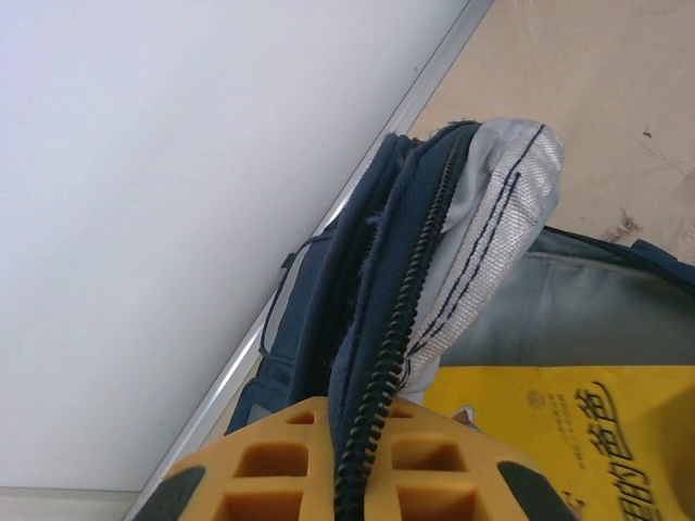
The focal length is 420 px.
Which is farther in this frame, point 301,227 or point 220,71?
point 301,227

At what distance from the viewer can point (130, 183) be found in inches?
16.43

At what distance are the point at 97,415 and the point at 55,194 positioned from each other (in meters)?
0.266

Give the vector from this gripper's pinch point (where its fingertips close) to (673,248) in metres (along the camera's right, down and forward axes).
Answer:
(0.253, -0.042, 0.228)

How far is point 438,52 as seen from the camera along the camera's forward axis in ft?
1.896

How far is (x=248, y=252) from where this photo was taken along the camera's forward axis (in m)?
0.547

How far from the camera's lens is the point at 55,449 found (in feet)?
1.544

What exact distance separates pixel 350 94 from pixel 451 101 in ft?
0.443

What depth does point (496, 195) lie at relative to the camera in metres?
0.077

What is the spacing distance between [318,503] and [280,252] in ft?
1.765

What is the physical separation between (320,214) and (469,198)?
53.5 cm

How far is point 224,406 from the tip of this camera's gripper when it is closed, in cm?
44.7

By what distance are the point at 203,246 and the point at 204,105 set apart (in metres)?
0.159

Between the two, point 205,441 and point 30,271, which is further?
point 205,441

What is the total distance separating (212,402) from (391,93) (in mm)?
487

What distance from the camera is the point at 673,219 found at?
0.331m

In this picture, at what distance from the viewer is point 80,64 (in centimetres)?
35.5

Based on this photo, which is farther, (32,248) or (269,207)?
(269,207)

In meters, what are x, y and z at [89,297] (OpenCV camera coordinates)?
(-0.260, 0.041, 0.431)

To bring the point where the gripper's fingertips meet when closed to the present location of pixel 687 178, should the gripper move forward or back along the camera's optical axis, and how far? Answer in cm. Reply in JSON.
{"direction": "forward", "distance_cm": 24.6}

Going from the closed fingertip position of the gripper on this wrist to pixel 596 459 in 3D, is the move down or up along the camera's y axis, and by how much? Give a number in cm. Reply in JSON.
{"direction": "down", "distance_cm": 6.3}

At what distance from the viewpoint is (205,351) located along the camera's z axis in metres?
0.560

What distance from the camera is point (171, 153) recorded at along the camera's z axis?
1.422 ft

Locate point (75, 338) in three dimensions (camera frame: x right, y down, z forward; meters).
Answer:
(-0.279, 0.084, 0.437)

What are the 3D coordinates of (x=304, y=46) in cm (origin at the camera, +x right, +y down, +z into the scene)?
(-4.5, -24.8, 49.4)
